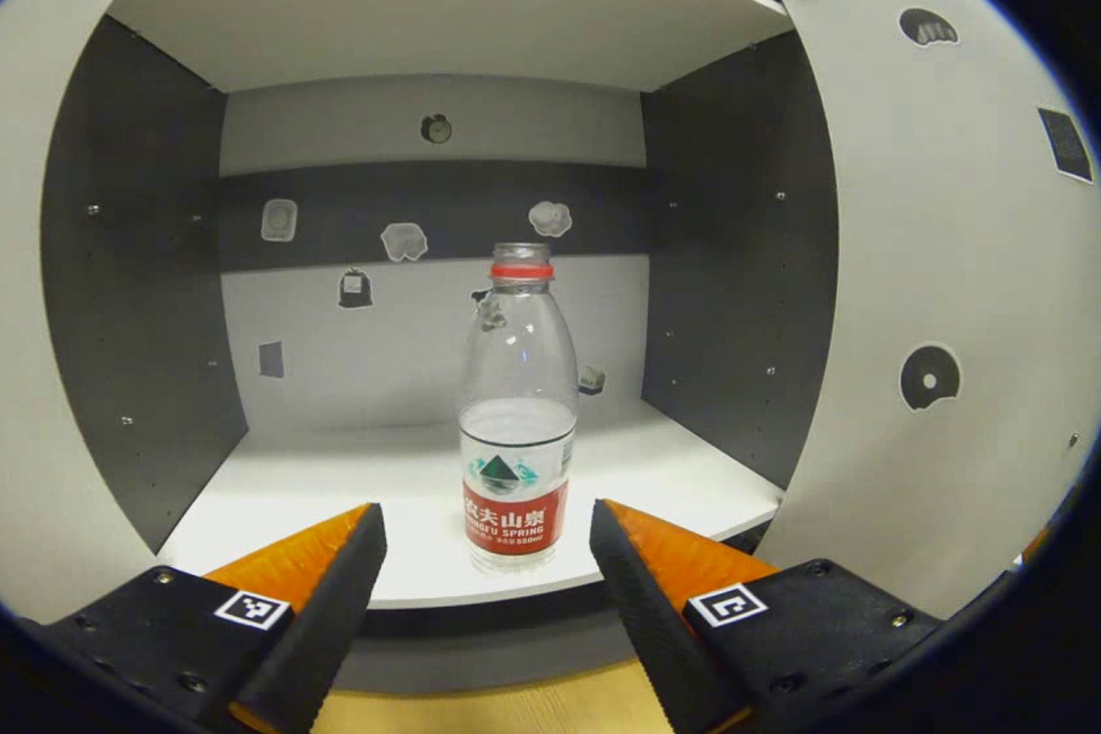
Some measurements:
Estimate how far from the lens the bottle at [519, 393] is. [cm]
Approximately 19.2 cm

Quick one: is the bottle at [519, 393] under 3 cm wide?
No

